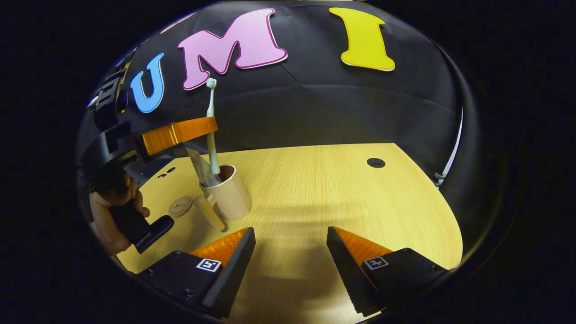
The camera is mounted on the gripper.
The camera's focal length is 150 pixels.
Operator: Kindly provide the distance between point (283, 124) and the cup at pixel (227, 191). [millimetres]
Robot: The distance is about 319 millimetres.
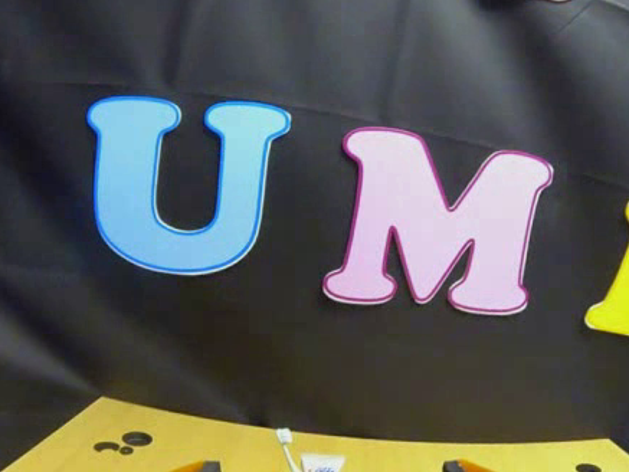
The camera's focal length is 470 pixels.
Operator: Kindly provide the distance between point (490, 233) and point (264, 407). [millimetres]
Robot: The distance is about 529 millimetres.
